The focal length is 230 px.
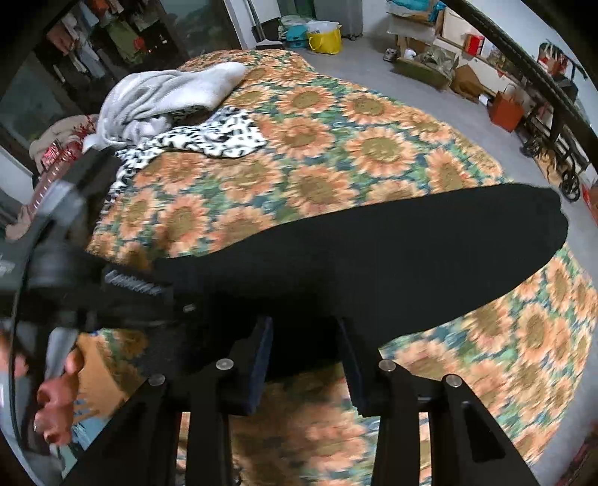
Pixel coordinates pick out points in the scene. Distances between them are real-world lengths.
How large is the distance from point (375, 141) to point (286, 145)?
0.348 feet

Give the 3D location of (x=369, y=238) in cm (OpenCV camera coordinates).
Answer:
(6.1, -1.6, 19.3)

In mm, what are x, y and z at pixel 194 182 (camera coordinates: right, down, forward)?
(-130, -94, 256)

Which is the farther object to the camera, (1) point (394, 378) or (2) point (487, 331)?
(2) point (487, 331)

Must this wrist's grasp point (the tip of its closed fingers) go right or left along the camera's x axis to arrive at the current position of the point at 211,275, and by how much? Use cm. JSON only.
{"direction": "left", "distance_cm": 8.4}

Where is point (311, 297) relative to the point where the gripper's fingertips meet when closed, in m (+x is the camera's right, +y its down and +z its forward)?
(0.010, -0.004, 0.058)

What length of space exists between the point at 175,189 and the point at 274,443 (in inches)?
12.25

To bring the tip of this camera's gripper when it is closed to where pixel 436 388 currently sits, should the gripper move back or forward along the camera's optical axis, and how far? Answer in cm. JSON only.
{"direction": "back", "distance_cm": 6.5}

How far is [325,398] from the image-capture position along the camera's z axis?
17.1 cm

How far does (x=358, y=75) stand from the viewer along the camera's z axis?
1.32m

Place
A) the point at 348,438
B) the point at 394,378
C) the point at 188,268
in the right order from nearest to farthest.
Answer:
the point at 394,378 < the point at 348,438 < the point at 188,268

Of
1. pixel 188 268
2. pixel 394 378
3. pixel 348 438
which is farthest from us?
pixel 188 268

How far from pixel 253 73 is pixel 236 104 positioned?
0.12 metres

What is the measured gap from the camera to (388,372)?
73 millimetres

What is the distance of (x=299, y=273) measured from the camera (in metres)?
0.19

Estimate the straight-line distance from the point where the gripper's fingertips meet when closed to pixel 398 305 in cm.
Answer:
9.4

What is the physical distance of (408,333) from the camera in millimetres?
171

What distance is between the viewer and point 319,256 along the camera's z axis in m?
0.20

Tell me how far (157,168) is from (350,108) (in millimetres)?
293

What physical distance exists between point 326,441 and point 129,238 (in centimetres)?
33.3

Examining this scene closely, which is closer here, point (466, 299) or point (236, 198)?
point (466, 299)

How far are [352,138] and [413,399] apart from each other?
10.38 inches

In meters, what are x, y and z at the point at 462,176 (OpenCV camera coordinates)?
(0.198, -0.098, 0.213)

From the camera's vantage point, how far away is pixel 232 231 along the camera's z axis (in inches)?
8.83

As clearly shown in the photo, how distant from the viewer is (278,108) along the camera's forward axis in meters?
0.28

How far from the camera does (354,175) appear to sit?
0.739 ft
